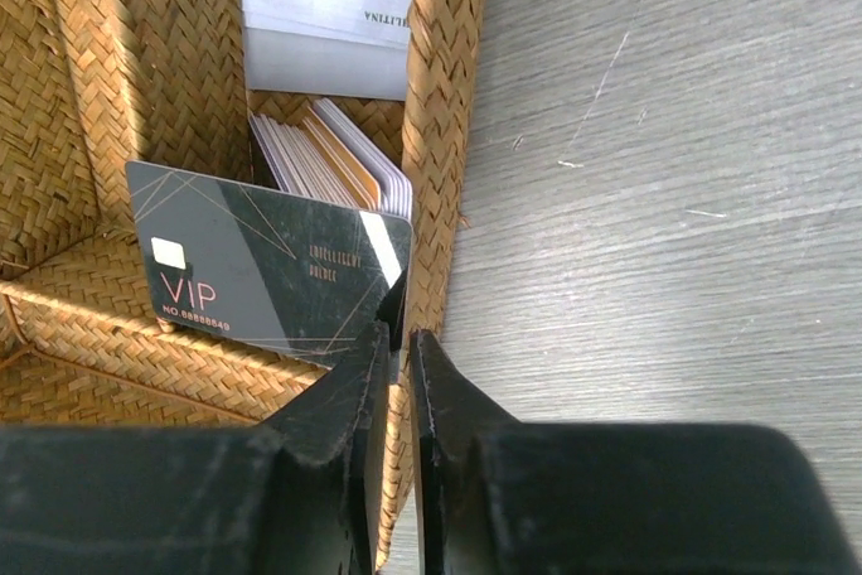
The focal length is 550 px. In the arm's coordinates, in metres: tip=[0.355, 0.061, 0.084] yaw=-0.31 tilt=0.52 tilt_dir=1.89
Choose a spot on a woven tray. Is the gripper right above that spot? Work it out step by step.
Woven tray: at (54, 73)
Spot straight below the gripper: (428, 288)
Offset right in the image ≈ -0.166 m
Offset up in the image ≈ 0.056 m
Image right, in the arm's axes = (cos(yaw), sin(yaw)) = (cos(-0.31), sin(-0.31)) = (0.952, -0.305)
Image up, in the arm's axes = (-sin(yaw), cos(yaw)) = (0.305, 0.952)
Move = offset right · image right + offset up · image up = -0.166 · (0.952, -0.305) + 0.056 · (0.305, 0.952) = (-0.141, 0.104) m
New position = tip + move = (0.355, 0.061) + (-0.141, 0.104) = (0.214, 0.165) m
Distance to move = √((-0.141)² + 0.104²) = 0.175 m
Lined up (within 0.02 m)? 0.175 ≥ 0.02, so no
